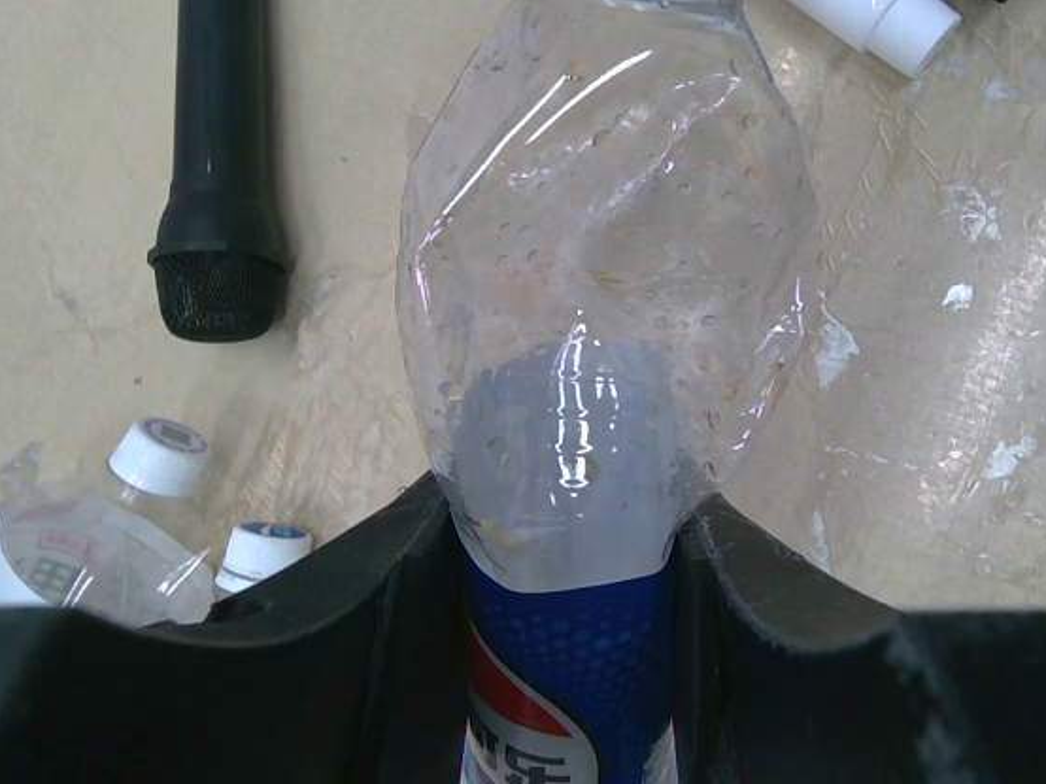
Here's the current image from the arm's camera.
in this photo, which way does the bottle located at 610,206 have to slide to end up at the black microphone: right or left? Left.
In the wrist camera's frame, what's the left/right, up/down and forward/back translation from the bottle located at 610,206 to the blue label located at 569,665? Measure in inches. Left 0.2 inches, down 2.3 inches and forward 0.5 inches.
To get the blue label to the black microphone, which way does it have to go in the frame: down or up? Up.
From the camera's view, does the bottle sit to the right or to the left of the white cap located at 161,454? Right.
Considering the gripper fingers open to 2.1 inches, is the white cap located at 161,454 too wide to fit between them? No.
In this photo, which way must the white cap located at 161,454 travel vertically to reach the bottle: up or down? Up.
